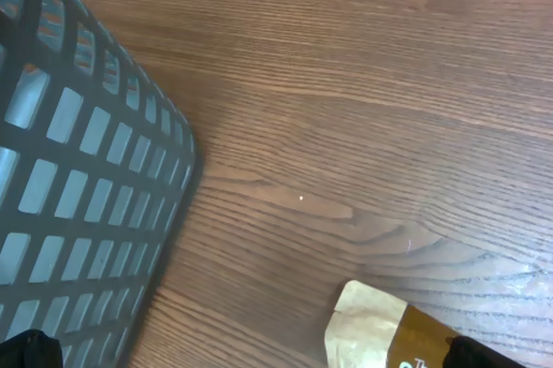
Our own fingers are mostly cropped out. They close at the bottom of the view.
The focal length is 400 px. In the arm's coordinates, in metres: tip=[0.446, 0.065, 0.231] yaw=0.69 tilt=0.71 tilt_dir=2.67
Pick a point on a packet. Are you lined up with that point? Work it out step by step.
Packet: at (386, 341)
Spot straight below the gripper: (338, 310)
Error right in the picture: about 0.032 m
Error up in the picture: about -0.018 m
Picture right, in the arm's axes = (cos(yaw), sin(yaw)) = (cos(0.69), sin(0.69)) = (0.771, 0.637)
Picture up, in the arm's axes = (-sin(yaw), cos(yaw)) = (-0.637, 0.771)
Move = error right * picture right + error up * picture up = 0.032 * (0.771, 0.637) + (-0.018) * (-0.637, 0.771) = (0.036, 0.007) m
New position = tip + move = (0.446, 0.065) + (0.036, 0.007) = (0.482, 0.072) m
Distance to move = sqrt(0.036^2 + 0.007^2) = 0.037 m
Lined up (within 0.02 m)? 0.037 >= 0.02, so no
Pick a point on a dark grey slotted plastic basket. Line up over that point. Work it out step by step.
Dark grey slotted plastic basket: at (27, 164)
Spot straight below the gripper: (338, 310)
Error right in the picture: about -0.114 m
Error up in the picture: about 0.067 m
Picture right, in the arm's axes = (cos(yaw), sin(yaw)) = (cos(0.69), sin(0.69)) = (0.771, 0.637)
Picture up, in the arm's axes = (-sin(yaw), cos(yaw)) = (-0.637, 0.771)
Move = error right * picture right + error up * picture up = -0.114 * (0.771, 0.637) + 0.067 * (-0.637, 0.771) = (-0.131, -0.021) m
New position = tip + move = (0.446, 0.065) + (-0.131, -0.021) = (0.315, 0.044) m
Distance to move = sqrt((-0.131)^2 + (-0.021)^2) = 0.133 m
Lined up already (within 0.02 m)? 0.133 >= 0.02, so no
